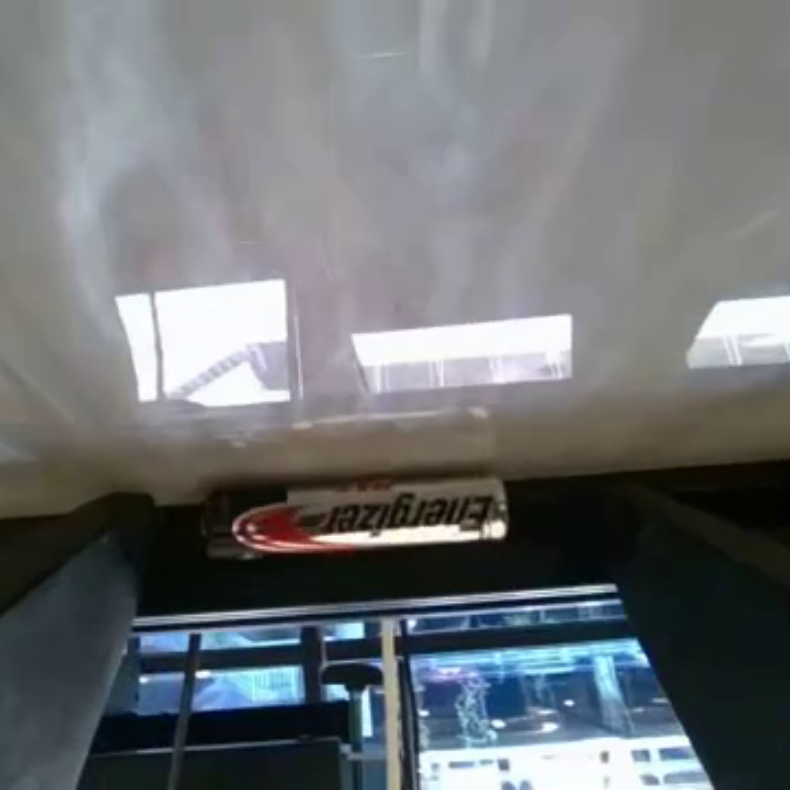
Measured from the fingertips, the small battery at (391, 514) is 1cm away.
